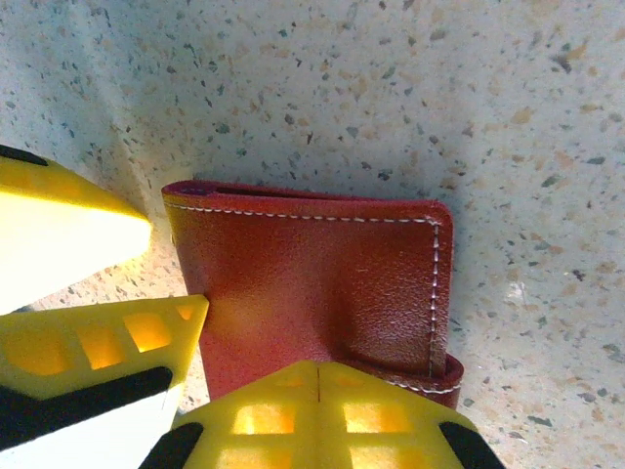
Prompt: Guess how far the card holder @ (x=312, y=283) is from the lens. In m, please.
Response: 0.093 meters

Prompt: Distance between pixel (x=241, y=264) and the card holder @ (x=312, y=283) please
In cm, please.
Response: 2.0 centimeters

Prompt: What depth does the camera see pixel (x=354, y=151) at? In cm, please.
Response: 9.1 centimeters

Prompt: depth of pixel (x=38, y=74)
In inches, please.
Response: 4.8 inches

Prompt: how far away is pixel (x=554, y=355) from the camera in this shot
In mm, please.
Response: 92 millimeters

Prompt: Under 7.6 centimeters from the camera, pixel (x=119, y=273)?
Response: no

